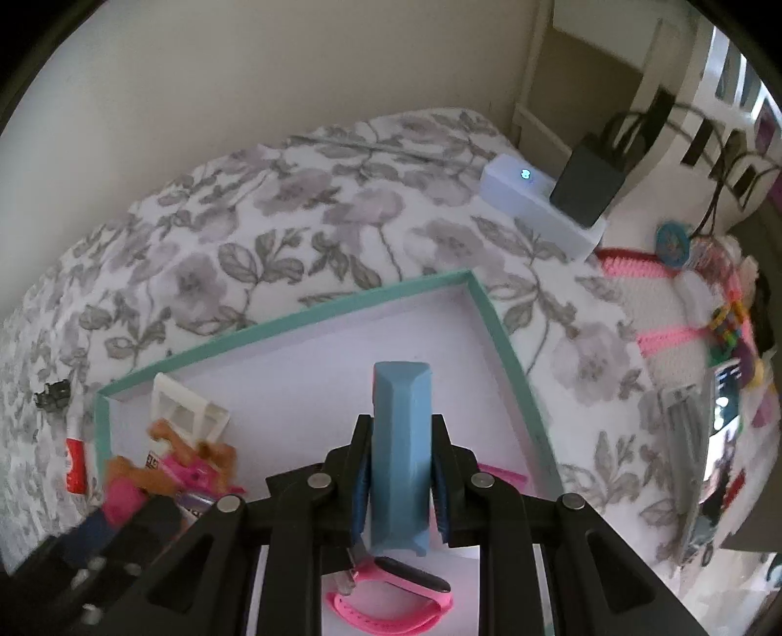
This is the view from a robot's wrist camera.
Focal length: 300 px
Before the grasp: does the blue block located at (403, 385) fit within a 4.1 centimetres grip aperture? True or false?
True
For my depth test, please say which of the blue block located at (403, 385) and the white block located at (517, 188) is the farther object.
The white block
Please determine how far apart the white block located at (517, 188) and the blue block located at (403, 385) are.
20.5 centimetres
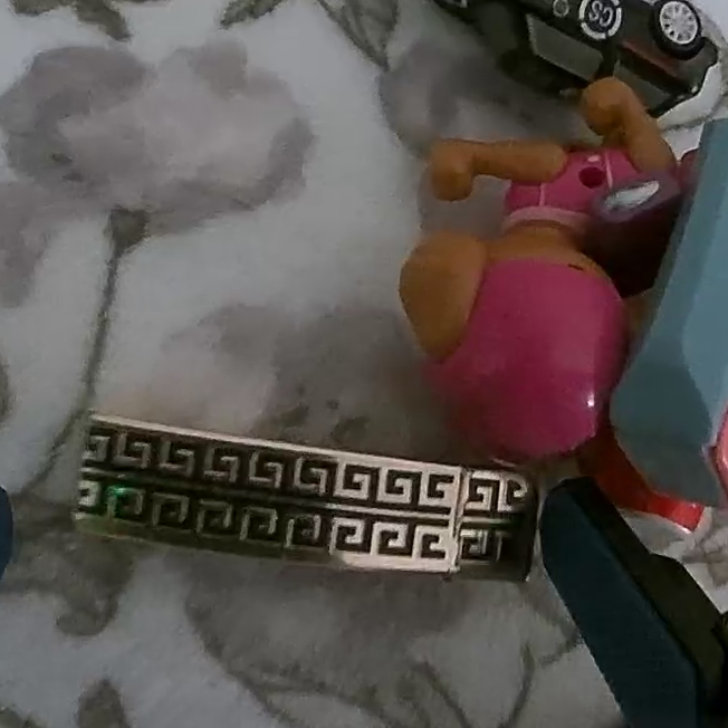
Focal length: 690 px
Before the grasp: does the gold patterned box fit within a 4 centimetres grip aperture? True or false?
True
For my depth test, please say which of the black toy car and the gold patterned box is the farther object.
The black toy car
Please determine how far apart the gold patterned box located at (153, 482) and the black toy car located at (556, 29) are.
11.9 centimetres
